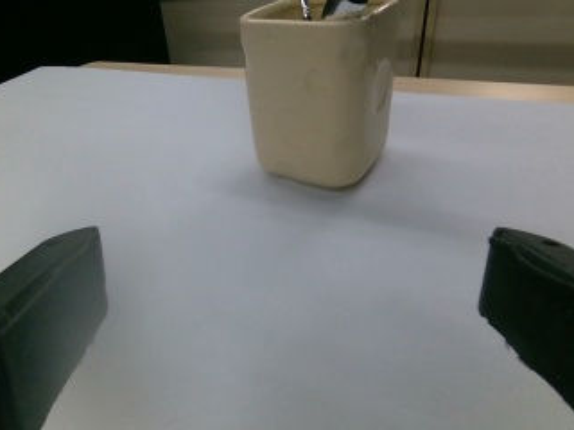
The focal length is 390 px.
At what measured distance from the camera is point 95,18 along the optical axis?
3.454 ft

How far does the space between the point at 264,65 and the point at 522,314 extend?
0.196m

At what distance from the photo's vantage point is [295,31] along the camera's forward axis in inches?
8.34

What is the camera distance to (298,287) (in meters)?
0.205

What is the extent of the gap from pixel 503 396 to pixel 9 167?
1.308 ft

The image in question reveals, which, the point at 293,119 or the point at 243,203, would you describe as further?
the point at 243,203

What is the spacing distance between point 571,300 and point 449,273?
0.139 metres

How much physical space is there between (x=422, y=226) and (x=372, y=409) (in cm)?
11.7

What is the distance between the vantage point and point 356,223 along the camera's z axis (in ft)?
0.798

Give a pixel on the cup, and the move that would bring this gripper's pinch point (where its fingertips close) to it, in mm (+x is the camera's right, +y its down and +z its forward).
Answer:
[320,99], offset (19, -73, 115)

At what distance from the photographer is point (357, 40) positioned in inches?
8.19

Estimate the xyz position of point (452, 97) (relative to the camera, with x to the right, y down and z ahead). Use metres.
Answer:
(0.156, -0.112, 0.381)

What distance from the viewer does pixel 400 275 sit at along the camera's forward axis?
0.681ft

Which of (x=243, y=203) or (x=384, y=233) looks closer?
(x=384, y=233)

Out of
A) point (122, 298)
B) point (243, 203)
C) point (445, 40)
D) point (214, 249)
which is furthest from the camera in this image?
point (445, 40)

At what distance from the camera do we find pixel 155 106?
423 mm

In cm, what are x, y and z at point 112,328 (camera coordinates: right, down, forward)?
(-8.8, 5.8, 19.0)

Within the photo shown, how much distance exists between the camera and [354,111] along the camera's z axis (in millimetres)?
233
